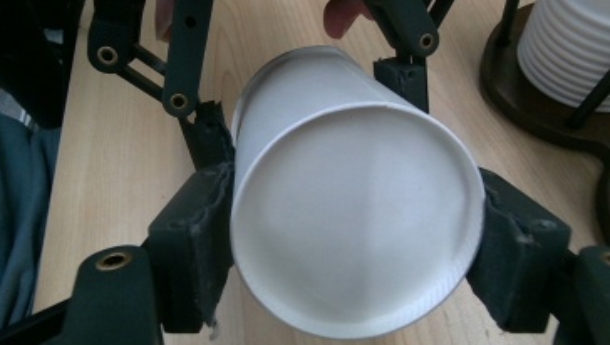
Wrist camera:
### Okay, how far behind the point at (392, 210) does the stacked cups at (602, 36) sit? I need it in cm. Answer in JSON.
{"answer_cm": 7.2}

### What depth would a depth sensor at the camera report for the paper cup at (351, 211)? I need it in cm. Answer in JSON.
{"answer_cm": 7.5}

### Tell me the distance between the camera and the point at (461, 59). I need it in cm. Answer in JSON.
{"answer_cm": 22.7}

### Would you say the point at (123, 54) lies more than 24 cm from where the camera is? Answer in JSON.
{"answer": false}

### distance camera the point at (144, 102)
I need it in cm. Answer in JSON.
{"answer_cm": 25.9}

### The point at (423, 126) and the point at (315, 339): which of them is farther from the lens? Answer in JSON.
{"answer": "point at (315, 339)"}

